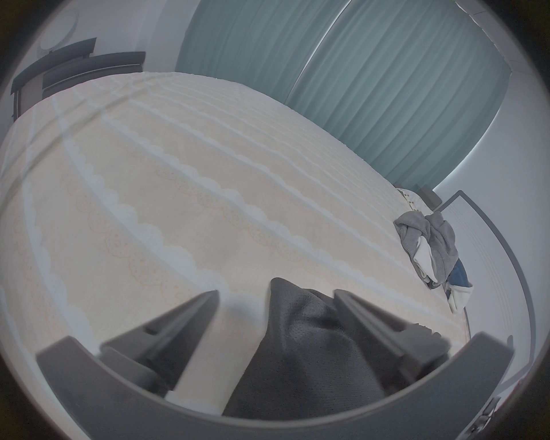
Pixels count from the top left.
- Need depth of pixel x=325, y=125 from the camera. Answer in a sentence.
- The depth of pixel x=325, y=125 is 1.189 m.
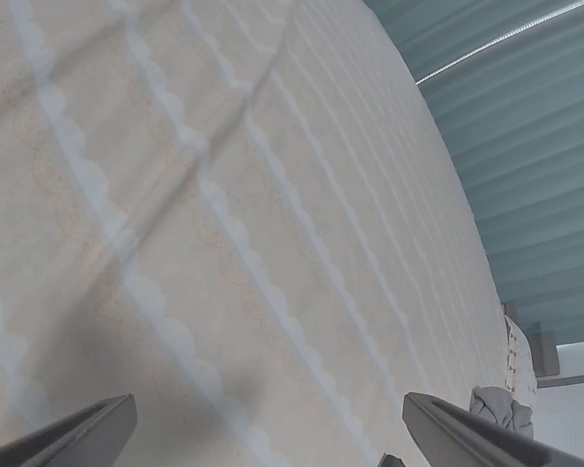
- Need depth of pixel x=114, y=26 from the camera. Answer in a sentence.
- The depth of pixel x=114, y=26 is 0.164 m.
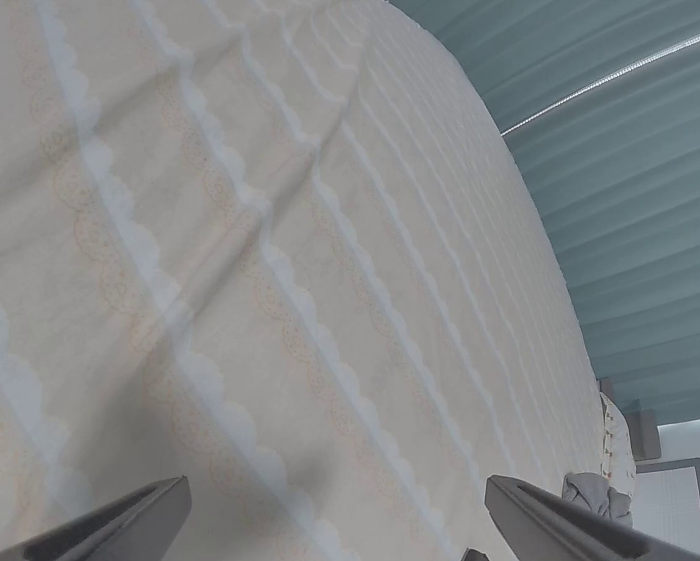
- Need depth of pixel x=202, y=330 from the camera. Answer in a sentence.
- The depth of pixel x=202, y=330 is 0.147 m.
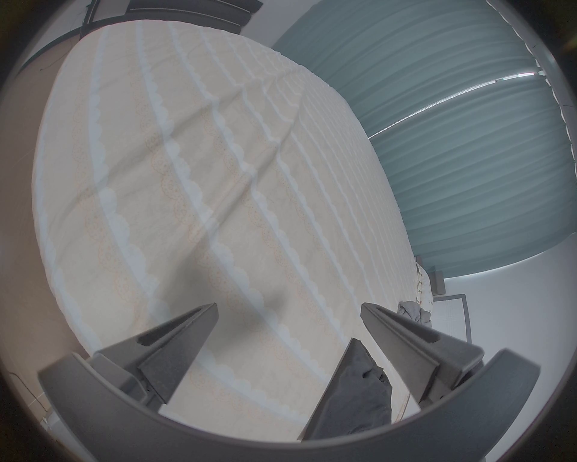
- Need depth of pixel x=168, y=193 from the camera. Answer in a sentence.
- The depth of pixel x=168, y=193 is 0.121 m.
